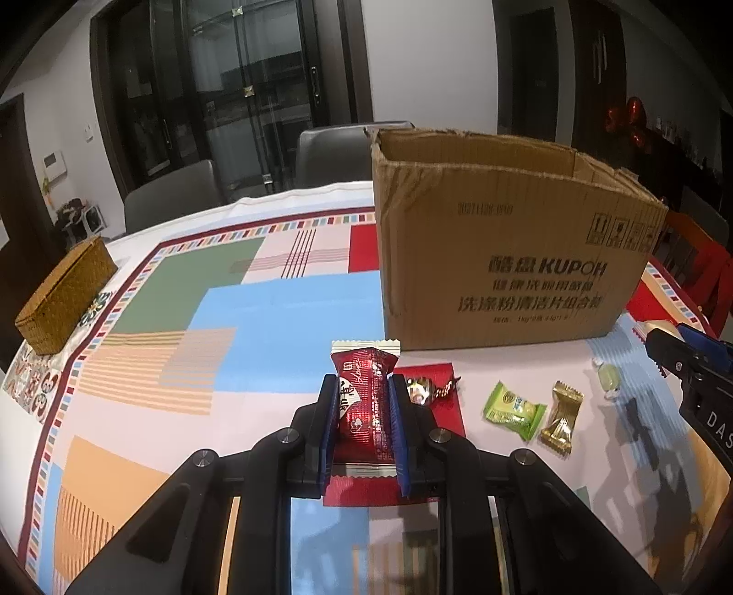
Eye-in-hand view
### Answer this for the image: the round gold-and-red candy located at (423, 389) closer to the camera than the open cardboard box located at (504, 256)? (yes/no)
no

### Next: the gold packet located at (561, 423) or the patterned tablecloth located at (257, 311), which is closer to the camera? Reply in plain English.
The gold packet, by the look of it.

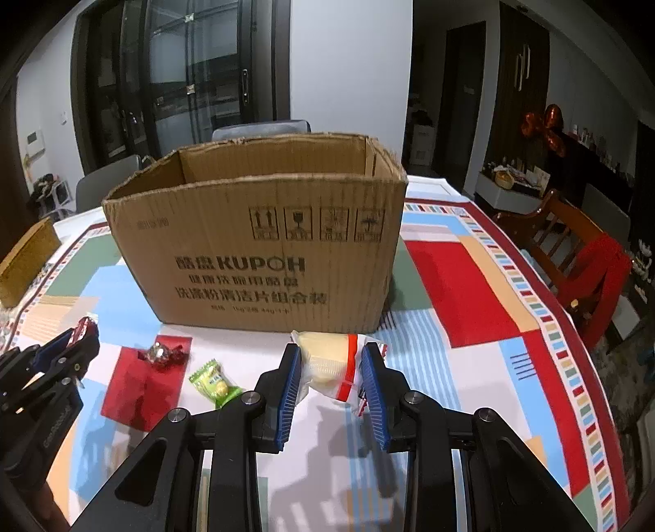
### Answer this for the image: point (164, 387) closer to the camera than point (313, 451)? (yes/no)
no

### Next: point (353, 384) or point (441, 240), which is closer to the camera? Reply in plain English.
Point (353, 384), by the look of it.

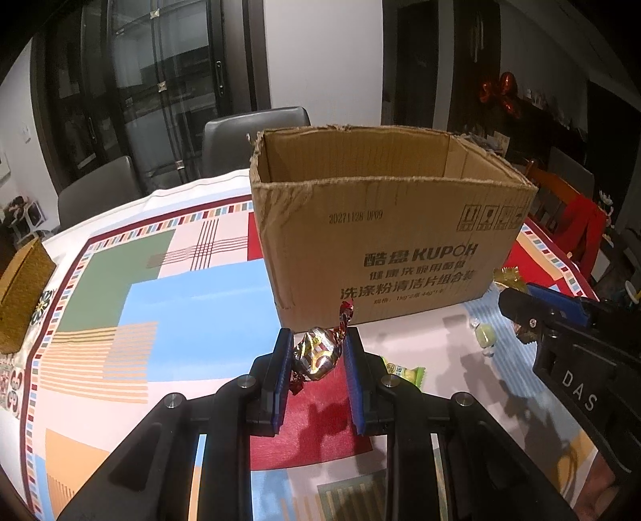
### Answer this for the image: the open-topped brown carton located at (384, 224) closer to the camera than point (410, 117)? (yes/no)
yes

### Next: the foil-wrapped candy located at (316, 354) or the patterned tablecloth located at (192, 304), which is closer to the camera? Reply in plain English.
The foil-wrapped candy, by the look of it.

